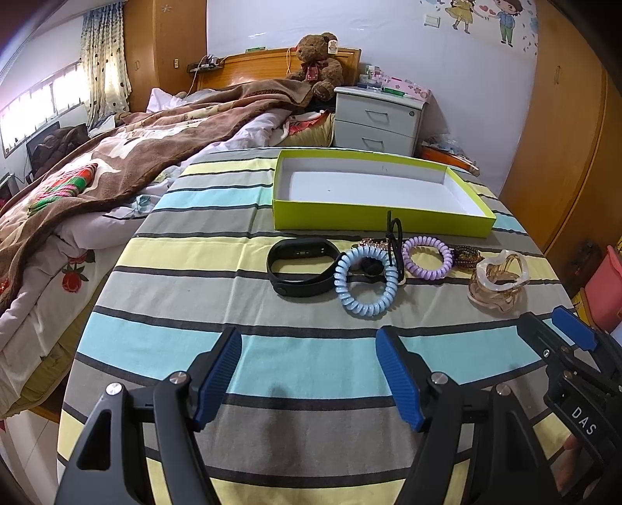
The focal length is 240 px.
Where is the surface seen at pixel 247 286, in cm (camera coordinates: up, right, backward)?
(-1.6, -4.8, -18.7)

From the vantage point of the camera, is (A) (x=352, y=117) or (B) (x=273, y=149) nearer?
(B) (x=273, y=149)

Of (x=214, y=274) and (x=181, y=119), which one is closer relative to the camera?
(x=214, y=274)

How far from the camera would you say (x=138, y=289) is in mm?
178

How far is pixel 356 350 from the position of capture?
6.05 inches

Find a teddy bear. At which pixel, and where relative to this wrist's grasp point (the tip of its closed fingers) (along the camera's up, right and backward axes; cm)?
(317, 64), offset (107.5, 5.1, -76.8)

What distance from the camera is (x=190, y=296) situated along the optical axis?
6.99 inches

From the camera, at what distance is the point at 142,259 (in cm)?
20.3

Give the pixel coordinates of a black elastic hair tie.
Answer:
(395,243)

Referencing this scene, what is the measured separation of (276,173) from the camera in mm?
270

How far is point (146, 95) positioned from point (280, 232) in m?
2.30

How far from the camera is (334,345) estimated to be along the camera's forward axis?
6.15 inches

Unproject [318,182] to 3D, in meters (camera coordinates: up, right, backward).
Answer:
(0.113, 0.015, -0.305)

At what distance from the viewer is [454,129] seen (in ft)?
3.35

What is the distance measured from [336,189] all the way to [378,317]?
182 mm

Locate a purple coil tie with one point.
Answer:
(428, 256)

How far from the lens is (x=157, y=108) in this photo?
1.25 metres

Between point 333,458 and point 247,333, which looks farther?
point 247,333

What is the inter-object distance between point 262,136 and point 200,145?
19.9cm

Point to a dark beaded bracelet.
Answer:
[467, 256]

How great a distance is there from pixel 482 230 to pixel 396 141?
84.4 centimetres

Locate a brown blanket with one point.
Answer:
(117, 155)

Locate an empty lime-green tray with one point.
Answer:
(373, 223)
